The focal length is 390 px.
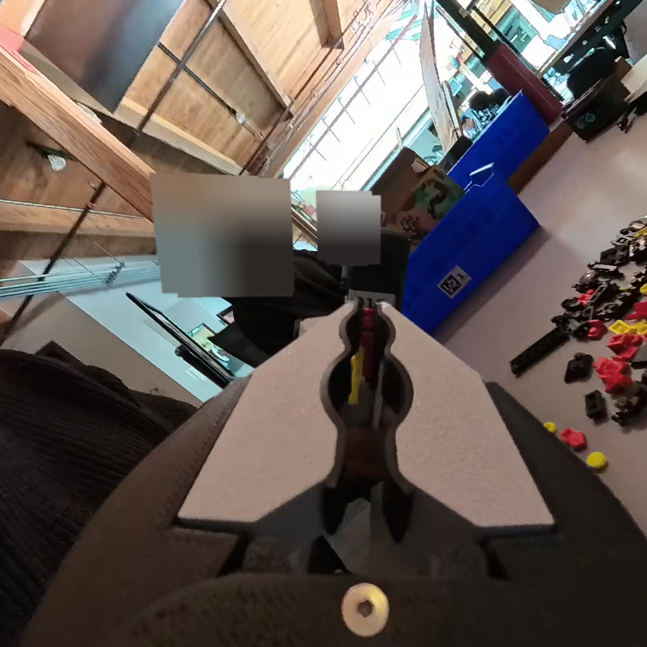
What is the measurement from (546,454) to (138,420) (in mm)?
379

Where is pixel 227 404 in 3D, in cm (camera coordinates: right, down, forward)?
(-2.0, 1.8, 8.9)

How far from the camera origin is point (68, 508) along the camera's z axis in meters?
0.27

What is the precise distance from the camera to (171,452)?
0.08m

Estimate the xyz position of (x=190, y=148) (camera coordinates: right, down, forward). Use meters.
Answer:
(-1.451, -1.952, 4.720)

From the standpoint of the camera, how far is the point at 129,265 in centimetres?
506.4

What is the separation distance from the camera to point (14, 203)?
3.68 m

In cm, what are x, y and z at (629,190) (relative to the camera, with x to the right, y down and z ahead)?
(29.1, -12.5, 34.5)

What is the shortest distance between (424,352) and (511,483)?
42mm

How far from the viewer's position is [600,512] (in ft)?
0.20

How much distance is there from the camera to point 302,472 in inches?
2.81

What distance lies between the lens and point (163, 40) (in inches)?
146.69

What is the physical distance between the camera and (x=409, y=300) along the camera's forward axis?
0.56m

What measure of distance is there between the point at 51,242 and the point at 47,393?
4714 mm

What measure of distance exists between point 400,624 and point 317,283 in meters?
0.82

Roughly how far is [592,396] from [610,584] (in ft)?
0.60

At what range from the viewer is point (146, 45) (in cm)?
228.7
